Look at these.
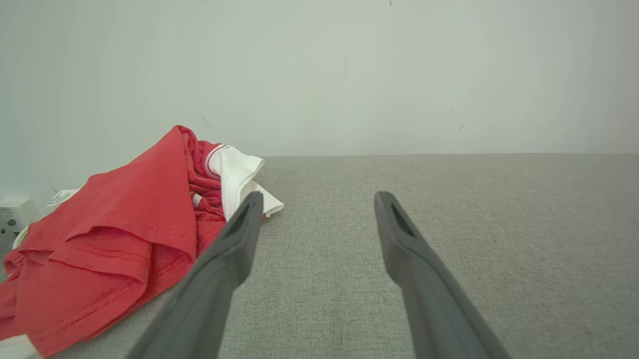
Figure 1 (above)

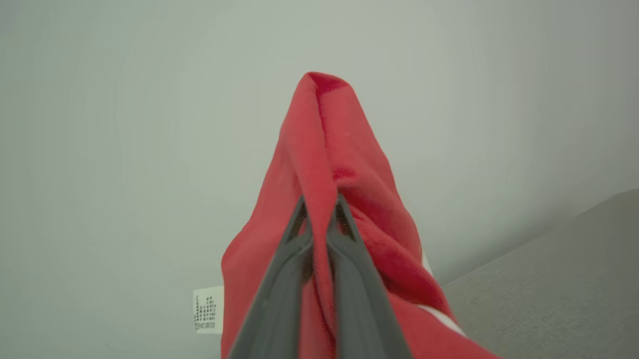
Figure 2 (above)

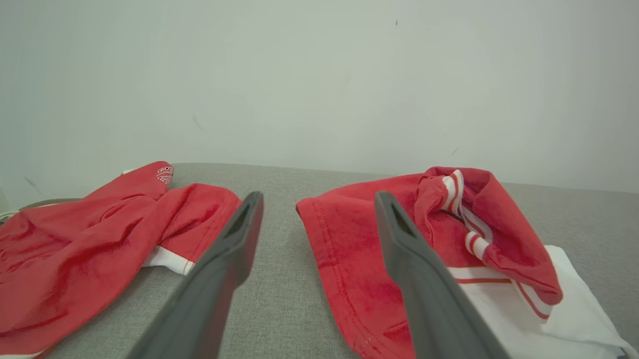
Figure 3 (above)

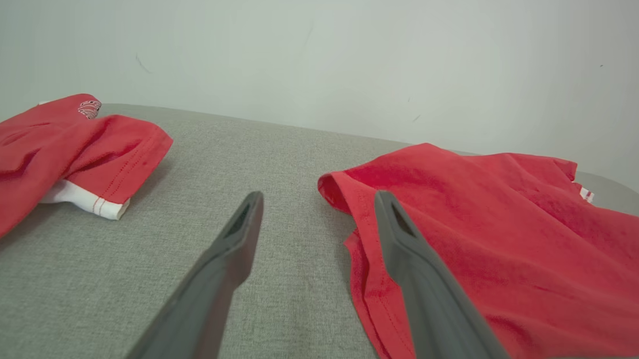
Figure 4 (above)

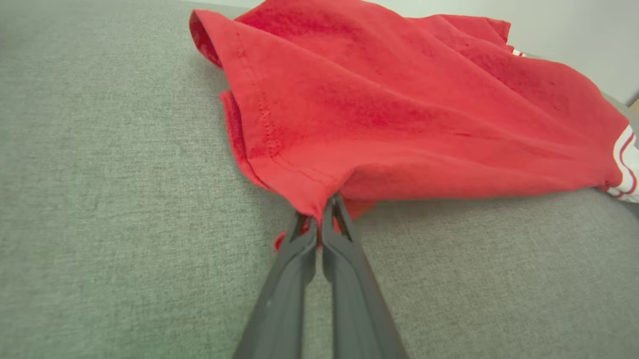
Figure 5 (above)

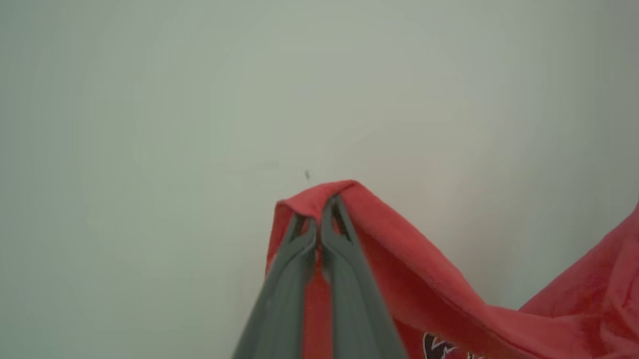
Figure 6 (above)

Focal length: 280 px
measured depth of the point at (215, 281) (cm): 23.8
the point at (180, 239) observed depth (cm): 22.0
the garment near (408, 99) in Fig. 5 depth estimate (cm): 19.1
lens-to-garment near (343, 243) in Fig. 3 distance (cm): 23.3
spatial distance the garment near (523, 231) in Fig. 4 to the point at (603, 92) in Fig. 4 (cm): 63.0
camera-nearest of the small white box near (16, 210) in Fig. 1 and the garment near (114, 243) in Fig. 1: garment
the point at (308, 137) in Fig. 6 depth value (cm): 24.6
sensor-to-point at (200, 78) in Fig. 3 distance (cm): 54.9
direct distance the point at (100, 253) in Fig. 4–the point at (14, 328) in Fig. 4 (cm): 5.5
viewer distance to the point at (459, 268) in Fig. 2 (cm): 56.9
